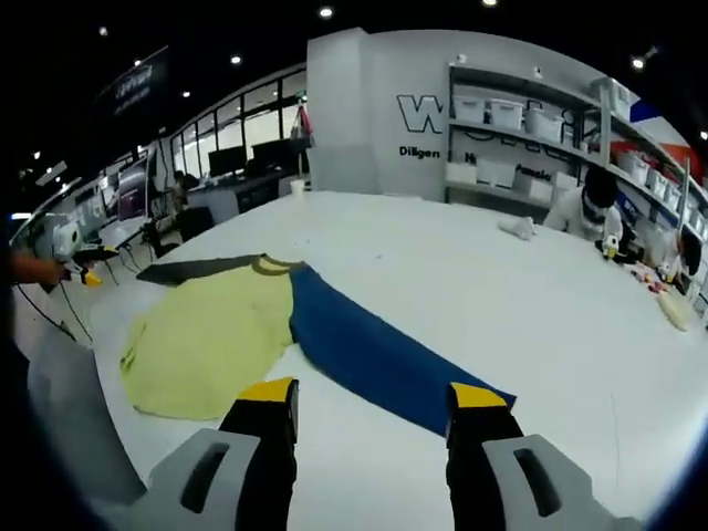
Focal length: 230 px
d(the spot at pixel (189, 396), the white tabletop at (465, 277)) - 52.2 cm
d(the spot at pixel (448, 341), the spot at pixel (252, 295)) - 34.4 cm
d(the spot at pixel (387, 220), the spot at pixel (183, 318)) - 63.0 cm
